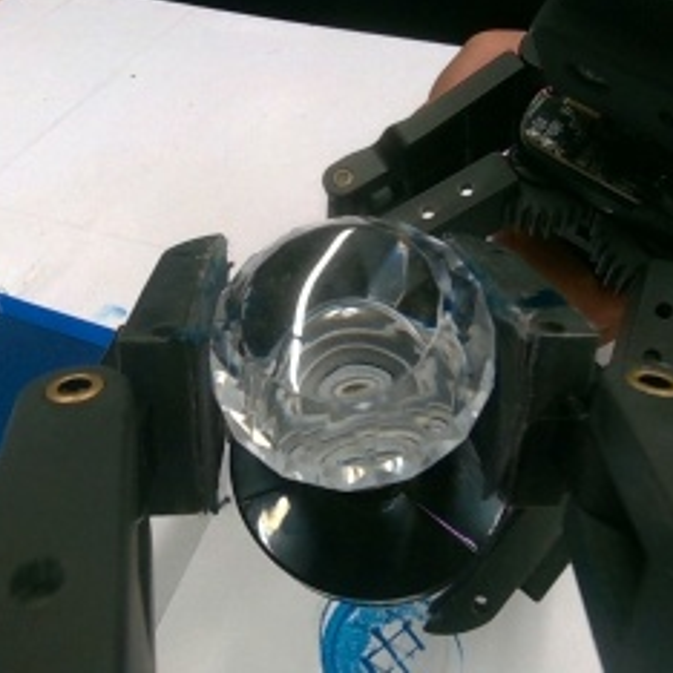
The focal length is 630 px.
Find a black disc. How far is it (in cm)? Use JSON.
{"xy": [375, 547], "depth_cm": 9.5}
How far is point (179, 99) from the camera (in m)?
0.41
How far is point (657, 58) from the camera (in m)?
0.11
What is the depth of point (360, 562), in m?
0.10
